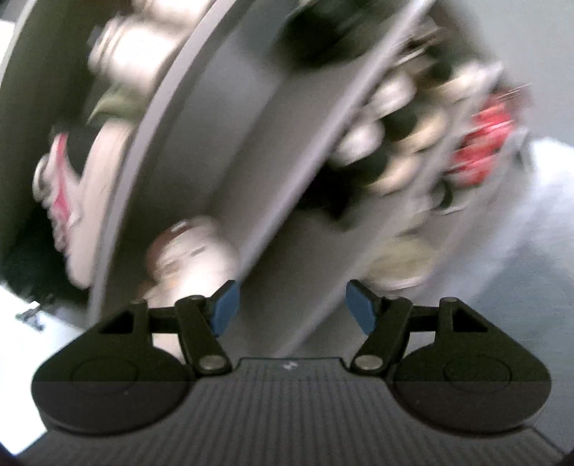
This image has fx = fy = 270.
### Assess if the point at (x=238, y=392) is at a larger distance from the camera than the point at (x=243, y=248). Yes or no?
no

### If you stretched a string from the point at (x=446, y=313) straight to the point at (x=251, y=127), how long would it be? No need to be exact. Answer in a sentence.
I get 63 cm.

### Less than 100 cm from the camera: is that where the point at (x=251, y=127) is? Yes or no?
yes

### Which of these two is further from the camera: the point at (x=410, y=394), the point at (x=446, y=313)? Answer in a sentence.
I think the point at (x=446, y=313).

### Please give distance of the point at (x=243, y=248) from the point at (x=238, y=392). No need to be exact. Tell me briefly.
roughly 35 cm

